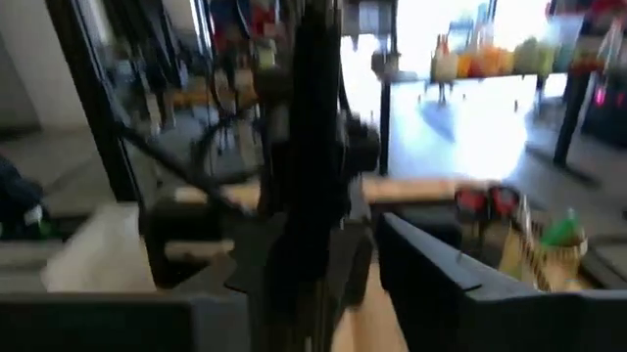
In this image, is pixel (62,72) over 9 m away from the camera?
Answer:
No
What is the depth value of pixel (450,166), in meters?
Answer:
2.81 m
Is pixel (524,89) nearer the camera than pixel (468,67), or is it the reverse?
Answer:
Pixel (468,67)
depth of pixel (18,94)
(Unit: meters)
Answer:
3.92 m
